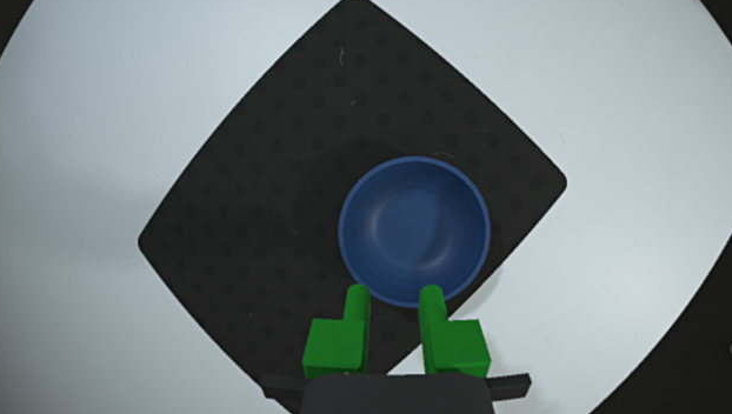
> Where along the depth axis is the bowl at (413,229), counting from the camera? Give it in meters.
0.225 meters
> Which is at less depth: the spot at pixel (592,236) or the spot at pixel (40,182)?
The spot at pixel (592,236)
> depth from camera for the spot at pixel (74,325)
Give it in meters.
0.274 meters
